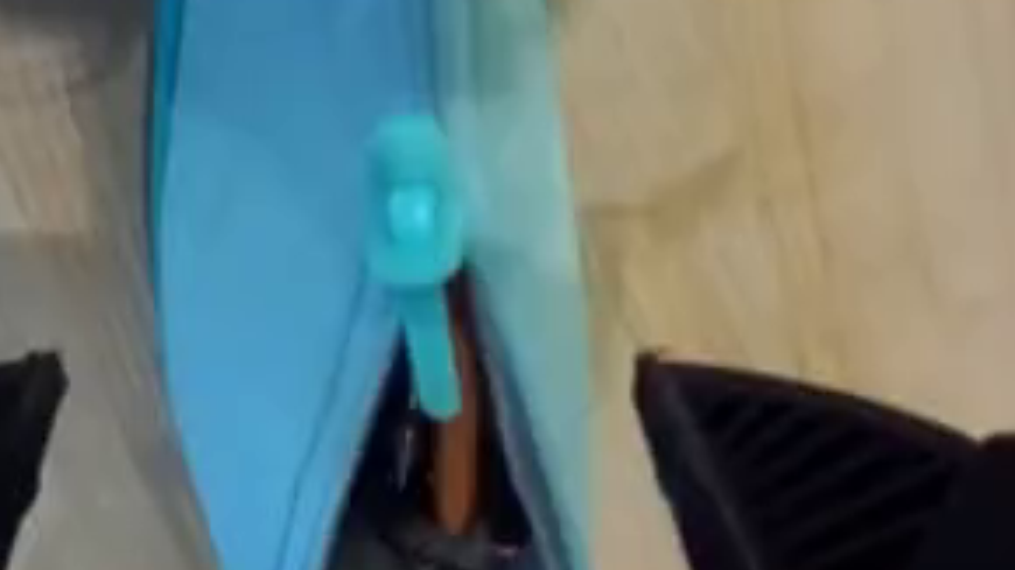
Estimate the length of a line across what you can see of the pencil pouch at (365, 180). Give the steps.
Actual span ~ 9.6 cm
Edge pixels: (147, 200), (565, 162)
Apparent span = sqrt((565 - 147)**2 + (200 - 162)**2) = 420 px
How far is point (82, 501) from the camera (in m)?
0.338
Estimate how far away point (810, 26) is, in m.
0.343
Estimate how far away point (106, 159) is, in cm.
31.4
